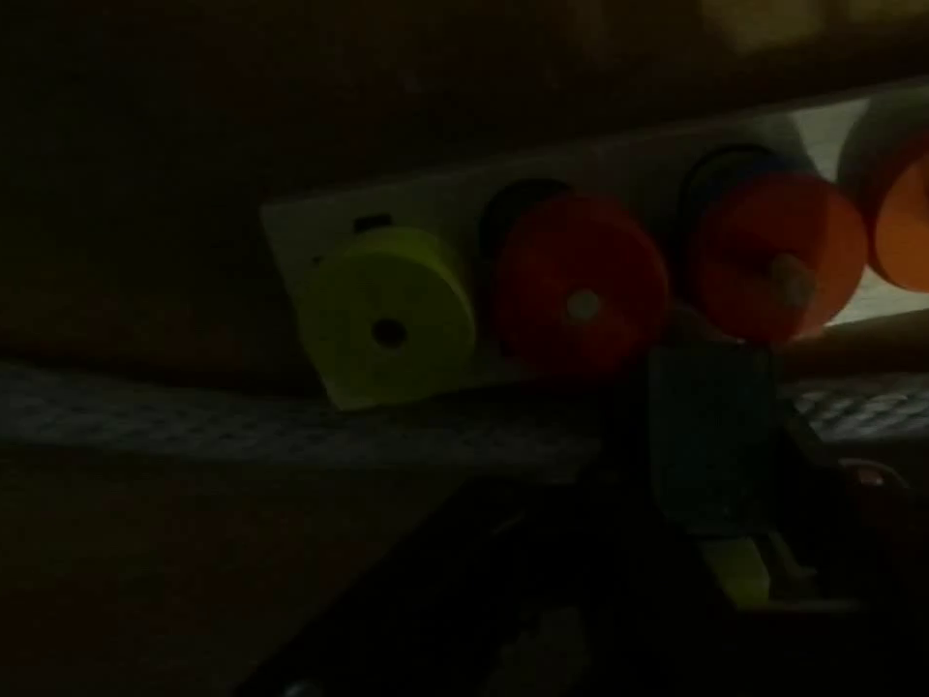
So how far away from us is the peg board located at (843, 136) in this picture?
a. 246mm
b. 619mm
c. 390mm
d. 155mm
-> d. 155mm
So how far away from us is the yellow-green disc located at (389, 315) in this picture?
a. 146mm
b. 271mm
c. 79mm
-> a. 146mm
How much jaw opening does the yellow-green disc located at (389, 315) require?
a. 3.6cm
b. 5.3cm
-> a. 3.6cm
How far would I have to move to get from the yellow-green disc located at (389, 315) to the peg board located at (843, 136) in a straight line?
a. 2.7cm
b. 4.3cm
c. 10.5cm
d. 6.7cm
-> c. 10.5cm
